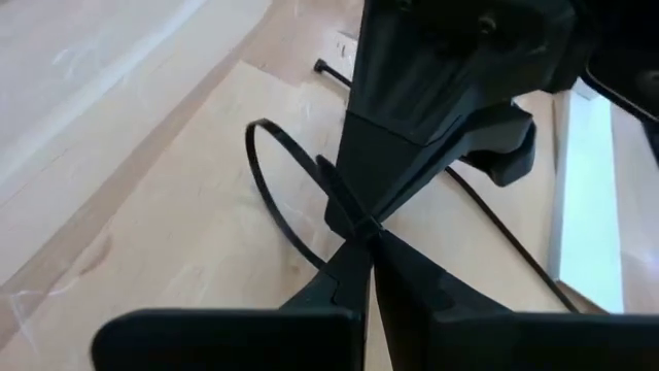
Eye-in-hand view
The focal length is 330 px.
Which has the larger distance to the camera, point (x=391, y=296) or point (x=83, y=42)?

point (x=83, y=42)

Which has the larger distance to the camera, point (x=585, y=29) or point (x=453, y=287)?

point (x=585, y=29)

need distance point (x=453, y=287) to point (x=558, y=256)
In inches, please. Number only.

8.2

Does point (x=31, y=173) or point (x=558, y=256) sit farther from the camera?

point (x=558, y=256)

